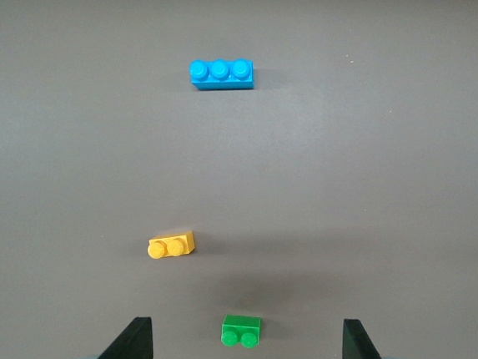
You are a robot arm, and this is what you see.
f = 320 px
- If this photo were flipped upside down, would the green brick at 239,329 appear above the yellow block at 177,244?
- Yes.
- Which gripper side, left or right, should face the yellow block at 177,244 for a sideways push, as the camera sees it?
- Left.
- When the gripper slides sideways to push the blue brick at 219,74, which side of the gripper leads, left or right, from the camera's view?
- Left.
